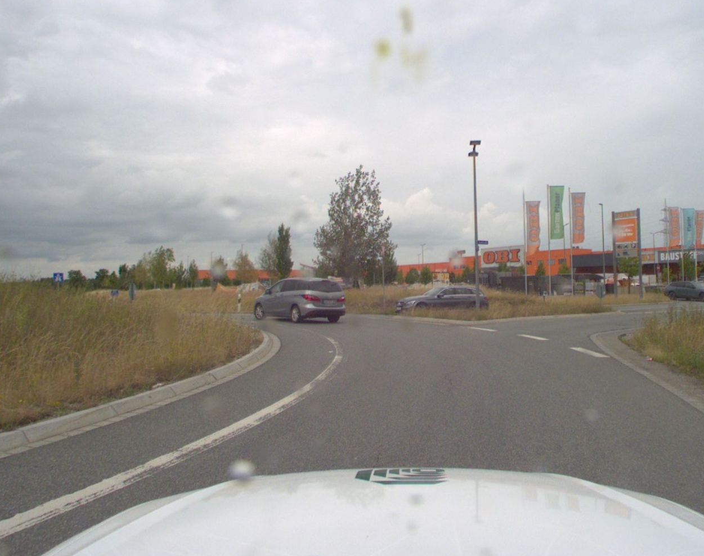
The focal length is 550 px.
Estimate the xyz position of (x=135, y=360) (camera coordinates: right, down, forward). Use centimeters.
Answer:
(-333, 125, 878)

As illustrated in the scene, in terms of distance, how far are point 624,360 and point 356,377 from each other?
196 inches

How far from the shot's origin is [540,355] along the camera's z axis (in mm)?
10322

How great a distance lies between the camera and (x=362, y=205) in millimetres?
45531

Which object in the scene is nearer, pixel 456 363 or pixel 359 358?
pixel 456 363

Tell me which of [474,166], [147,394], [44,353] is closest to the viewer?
[147,394]

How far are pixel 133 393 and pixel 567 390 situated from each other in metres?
5.47

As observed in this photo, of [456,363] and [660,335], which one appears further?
[660,335]

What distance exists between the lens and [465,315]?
20.4 m

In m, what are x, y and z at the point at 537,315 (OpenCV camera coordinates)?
(7.77, 1.54, 22.31)

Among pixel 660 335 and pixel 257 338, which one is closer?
pixel 660 335

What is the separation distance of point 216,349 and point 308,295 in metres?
9.04

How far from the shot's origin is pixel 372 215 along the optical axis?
4566 cm

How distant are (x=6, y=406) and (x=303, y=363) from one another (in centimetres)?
475

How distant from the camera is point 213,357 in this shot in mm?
8542

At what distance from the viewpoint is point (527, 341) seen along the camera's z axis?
1238 cm

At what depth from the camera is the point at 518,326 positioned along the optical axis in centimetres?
1818

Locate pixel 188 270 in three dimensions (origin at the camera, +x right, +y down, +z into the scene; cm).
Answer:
(-2334, -116, 8114)

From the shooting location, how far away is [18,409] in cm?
586

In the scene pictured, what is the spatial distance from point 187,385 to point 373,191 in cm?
3980

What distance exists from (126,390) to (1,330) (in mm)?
3958

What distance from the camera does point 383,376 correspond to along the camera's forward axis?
832 cm

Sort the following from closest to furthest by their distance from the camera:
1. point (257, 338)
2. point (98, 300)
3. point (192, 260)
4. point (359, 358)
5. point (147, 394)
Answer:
point (147, 394) < point (359, 358) < point (257, 338) < point (98, 300) < point (192, 260)
